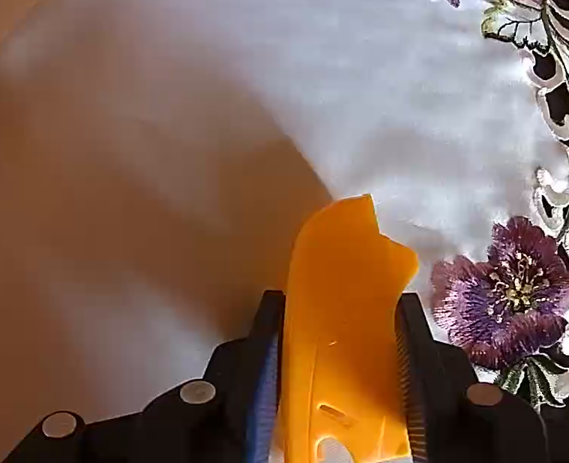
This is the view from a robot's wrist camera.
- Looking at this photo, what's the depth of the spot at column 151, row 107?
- about 13.8 centimeters
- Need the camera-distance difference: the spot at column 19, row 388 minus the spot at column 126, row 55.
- about -3.9 centimeters
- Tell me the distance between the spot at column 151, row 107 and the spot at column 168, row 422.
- about 9.8 centimeters
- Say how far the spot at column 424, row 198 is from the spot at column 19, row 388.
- about 13.5 centimeters
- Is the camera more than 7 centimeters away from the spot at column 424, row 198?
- yes
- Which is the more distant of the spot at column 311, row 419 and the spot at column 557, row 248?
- the spot at column 557, row 248
